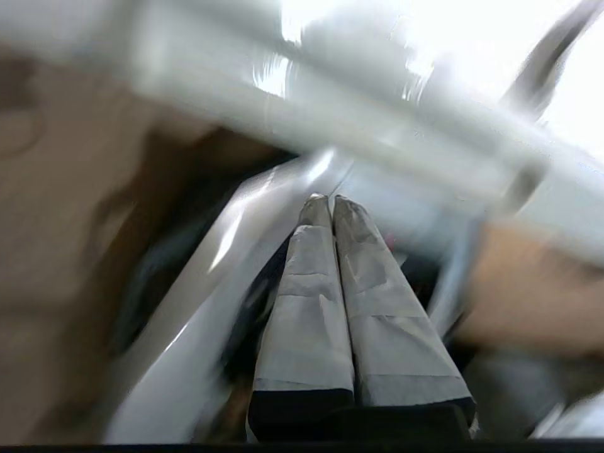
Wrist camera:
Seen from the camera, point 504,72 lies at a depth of 313 millimeters.
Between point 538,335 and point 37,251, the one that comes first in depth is point 37,251.
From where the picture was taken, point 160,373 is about 545 millimeters away.
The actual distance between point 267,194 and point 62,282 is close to 456 millimeters.
